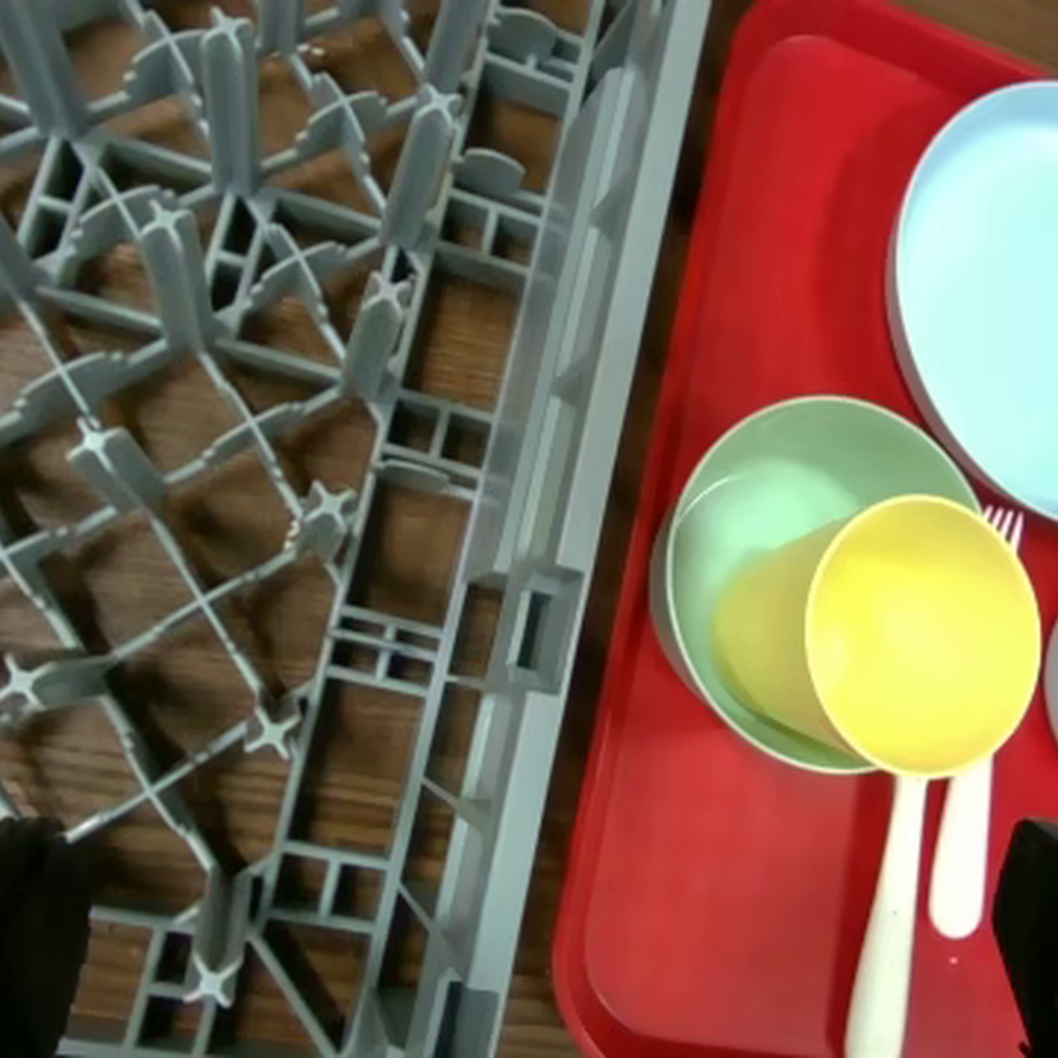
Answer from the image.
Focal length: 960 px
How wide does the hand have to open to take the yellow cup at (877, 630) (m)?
roughly 0.085 metres
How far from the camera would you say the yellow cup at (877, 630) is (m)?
It's roughly 0.320 metres from the lens.
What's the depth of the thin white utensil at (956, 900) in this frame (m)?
Somewhere near 0.345 metres.
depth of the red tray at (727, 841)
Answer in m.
I'd estimate 0.332 metres.
